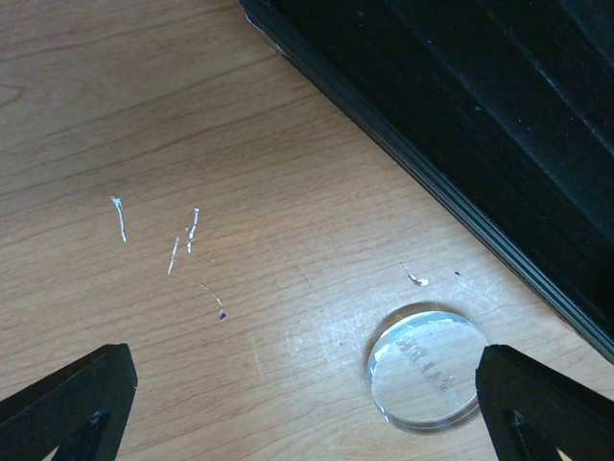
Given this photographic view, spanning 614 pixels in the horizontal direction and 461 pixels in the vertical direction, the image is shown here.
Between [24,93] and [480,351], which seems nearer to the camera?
[24,93]

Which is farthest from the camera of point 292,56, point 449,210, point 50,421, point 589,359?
point 589,359

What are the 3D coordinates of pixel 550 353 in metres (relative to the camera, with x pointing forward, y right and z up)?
(0.180, 0.120, -0.059)

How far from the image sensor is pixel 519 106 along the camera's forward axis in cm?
14.7

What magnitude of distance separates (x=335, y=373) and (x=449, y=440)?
73 mm

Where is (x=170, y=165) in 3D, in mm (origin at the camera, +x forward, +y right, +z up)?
(150, -53, 27)

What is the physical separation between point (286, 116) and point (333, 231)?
0.167 feet

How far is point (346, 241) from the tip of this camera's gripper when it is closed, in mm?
75

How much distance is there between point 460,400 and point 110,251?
175 mm

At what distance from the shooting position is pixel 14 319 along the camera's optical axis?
16.3 centimetres

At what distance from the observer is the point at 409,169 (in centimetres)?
15.0

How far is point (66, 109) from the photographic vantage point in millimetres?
143

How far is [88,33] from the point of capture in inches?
5.39

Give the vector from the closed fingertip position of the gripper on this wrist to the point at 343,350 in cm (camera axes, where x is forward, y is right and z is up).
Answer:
(7.9, 1.8, -2.0)

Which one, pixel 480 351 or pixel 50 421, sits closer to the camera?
pixel 50 421

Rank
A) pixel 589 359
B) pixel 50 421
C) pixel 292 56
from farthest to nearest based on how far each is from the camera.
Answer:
1. pixel 589 359
2. pixel 292 56
3. pixel 50 421

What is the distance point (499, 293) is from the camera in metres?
0.17

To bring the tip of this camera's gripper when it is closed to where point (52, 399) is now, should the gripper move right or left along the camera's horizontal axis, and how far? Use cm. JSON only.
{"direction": "left", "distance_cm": 4.5}

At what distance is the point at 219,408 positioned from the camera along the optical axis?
17.9 cm

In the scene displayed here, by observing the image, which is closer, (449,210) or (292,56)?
(292,56)

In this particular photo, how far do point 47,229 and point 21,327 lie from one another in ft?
0.16

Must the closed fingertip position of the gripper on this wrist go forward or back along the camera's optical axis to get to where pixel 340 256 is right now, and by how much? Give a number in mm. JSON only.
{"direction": "forward", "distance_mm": 68}

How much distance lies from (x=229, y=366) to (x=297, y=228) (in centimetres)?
7.3

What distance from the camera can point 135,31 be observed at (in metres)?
0.14

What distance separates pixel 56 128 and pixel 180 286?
0.261 feet

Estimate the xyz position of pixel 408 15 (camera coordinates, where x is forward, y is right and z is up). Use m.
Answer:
(0.137, 0.039, 0.080)

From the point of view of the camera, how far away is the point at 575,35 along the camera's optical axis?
0.14 meters
